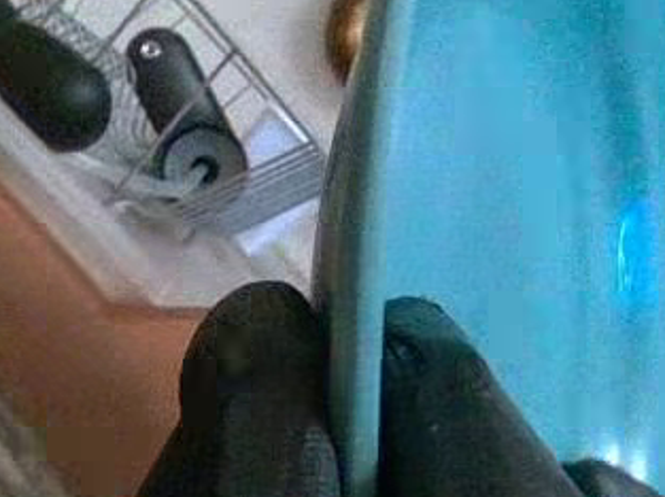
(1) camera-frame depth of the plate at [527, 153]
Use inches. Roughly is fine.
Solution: Depth: 7 inches.
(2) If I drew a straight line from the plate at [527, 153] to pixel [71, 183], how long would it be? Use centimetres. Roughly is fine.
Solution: Estimated: 26 centimetres.
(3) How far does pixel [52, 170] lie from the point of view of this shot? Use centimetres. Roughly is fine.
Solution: Pixel [52, 170] sits about 38 centimetres away.
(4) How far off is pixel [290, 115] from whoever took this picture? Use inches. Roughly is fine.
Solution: Somewhere near 27 inches.
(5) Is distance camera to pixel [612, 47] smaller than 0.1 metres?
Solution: No
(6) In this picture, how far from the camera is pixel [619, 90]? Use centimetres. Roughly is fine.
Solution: The camera is 22 centimetres from pixel [619, 90].
